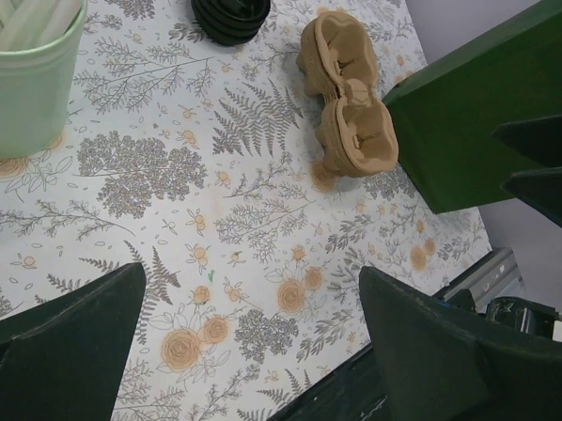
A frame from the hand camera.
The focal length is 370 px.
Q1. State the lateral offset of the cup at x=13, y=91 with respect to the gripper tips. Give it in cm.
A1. 14.6 centimeters left.

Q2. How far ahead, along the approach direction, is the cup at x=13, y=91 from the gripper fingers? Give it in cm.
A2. Roughly 12.4 centimeters.

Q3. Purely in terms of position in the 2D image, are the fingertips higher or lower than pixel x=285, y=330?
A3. Higher.

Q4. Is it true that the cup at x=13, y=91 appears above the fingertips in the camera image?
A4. Yes.

